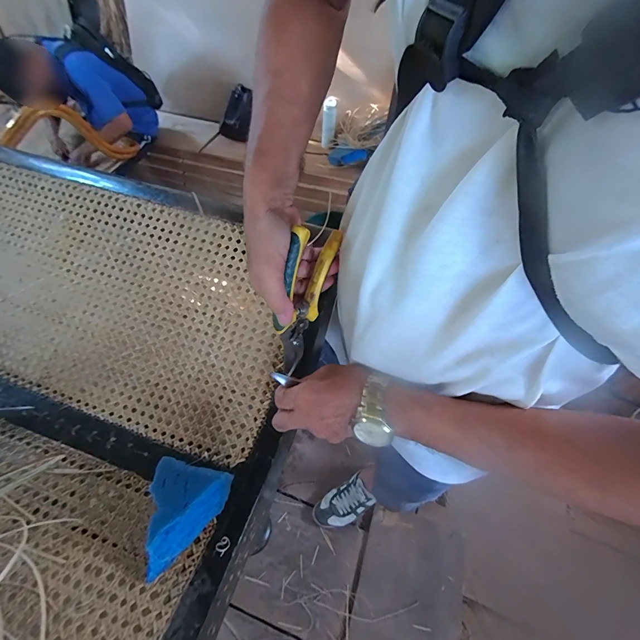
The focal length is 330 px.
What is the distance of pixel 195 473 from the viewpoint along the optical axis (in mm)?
346

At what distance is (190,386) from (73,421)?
0.495ft

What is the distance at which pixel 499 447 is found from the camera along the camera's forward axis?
0.868 ft

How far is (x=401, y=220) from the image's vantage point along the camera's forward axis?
0.240 metres

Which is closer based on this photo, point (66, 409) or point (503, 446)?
point (503, 446)

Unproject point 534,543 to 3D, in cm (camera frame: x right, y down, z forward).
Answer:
(69.2, 72.2, 106.0)

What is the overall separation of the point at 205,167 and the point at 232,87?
44.6 cm

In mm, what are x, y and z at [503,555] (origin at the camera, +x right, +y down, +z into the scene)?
(566, 725, 1012)

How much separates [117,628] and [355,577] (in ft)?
2.732

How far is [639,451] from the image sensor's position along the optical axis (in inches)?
9.07

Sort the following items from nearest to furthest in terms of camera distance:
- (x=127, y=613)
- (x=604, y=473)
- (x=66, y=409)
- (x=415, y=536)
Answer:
(x=604, y=473) → (x=127, y=613) → (x=66, y=409) → (x=415, y=536)

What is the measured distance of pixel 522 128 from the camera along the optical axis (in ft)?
0.491

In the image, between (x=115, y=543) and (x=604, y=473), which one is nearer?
(x=604, y=473)

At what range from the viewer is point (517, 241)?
0.626ft

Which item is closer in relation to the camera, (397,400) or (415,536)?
(397,400)

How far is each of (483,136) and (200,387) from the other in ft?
1.307

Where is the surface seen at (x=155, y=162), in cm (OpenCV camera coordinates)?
(-85.8, -82.3, 171.6)

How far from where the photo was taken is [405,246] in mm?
246

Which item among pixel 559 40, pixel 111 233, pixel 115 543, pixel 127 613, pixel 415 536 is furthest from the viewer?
pixel 415 536

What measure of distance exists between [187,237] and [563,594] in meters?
1.489

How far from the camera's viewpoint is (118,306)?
0.457 meters

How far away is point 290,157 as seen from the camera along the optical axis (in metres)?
0.333

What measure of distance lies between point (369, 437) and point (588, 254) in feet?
0.842
